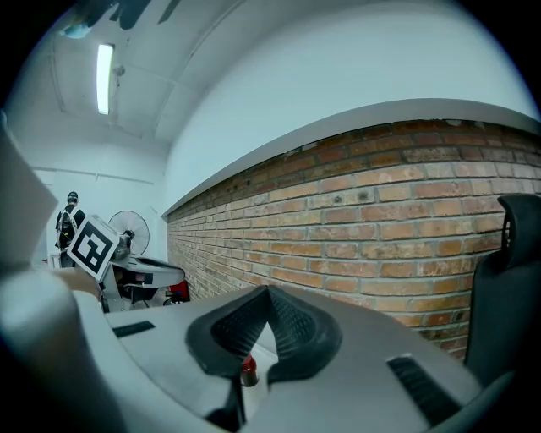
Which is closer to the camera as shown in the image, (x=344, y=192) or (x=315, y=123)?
(x=315, y=123)

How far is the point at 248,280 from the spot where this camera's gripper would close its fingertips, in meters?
0.595

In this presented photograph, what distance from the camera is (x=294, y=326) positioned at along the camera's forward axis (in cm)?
6.8

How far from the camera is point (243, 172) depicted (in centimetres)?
71.5

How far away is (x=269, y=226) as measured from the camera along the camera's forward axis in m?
0.573

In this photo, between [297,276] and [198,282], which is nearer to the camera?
[297,276]

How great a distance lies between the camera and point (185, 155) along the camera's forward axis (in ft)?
3.697

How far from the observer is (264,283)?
56.3 centimetres

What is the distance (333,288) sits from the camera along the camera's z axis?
38.2 centimetres

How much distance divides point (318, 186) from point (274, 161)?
25.6 centimetres

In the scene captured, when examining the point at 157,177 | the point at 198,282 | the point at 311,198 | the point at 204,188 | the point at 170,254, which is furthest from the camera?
the point at 157,177

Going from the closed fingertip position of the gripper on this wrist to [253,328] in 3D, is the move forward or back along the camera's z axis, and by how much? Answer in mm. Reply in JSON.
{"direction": "back", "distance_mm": 26}

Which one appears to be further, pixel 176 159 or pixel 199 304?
pixel 176 159

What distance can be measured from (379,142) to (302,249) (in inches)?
18.50

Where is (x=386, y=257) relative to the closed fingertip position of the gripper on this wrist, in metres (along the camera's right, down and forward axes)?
(0.352, 0.064, 0.187)

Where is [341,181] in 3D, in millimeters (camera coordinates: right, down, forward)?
(241, -127, 397)

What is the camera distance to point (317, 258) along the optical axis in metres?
0.430

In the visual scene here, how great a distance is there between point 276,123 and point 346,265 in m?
0.549

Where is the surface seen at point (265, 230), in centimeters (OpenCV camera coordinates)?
(-2.8, 5.6, 58.6)

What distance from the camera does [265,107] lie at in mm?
444

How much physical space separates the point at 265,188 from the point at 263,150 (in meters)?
0.179

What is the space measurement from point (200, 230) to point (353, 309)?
116.2 centimetres

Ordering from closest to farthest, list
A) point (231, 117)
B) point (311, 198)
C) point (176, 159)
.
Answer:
1. point (311, 198)
2. point (231, 117)
3. point (176, 159)

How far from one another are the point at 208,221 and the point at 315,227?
81.8 cm

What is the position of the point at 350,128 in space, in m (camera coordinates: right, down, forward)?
(0.261, -0.294, 0.328)

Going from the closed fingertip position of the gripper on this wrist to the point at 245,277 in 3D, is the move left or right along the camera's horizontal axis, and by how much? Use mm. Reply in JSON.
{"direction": "left", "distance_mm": 129}

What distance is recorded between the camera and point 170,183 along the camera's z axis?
4.925 feet
